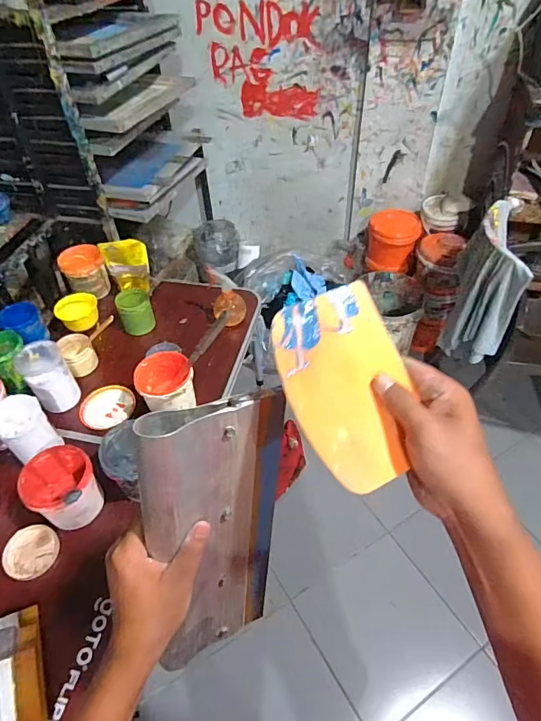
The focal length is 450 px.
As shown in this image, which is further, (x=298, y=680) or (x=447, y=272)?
(x=447, y=272)

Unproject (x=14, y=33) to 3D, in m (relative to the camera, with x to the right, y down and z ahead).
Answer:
(-0.677, -0.865, 1.179)

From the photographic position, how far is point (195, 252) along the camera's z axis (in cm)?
246.7

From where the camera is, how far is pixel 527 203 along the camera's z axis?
65.93 inches

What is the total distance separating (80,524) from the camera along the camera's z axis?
0.899 meters

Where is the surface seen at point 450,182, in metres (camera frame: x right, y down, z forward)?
(0.774, -0.768, 1.923)

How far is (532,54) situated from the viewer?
1480 mm

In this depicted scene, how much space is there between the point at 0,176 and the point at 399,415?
166.8cm

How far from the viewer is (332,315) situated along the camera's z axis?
34.6cm

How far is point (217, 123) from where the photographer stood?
2021 mm

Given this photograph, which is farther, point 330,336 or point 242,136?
point 242,136

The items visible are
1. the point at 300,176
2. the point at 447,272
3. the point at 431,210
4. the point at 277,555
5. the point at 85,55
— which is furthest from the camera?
the point at 300,176

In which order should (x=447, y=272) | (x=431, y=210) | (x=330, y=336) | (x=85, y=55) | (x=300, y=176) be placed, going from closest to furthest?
(x=330, y=336) < (x=85, y=55) < (x=447, y=272) < (x=431, y=210) < (x=300, y=176)

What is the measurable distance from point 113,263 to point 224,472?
1.066 m

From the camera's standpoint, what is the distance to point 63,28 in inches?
51.75

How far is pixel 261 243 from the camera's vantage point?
243.2cm

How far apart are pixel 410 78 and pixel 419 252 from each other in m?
0.638

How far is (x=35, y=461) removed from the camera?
863mm

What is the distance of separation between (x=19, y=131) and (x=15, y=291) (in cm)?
72.9

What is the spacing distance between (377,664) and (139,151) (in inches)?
74.34

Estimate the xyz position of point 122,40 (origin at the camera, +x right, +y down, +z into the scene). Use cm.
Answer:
(-41.1, -88.7, 123.9)

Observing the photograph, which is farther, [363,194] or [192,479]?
[363,194]

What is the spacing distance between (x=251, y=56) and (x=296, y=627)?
82.54 inches
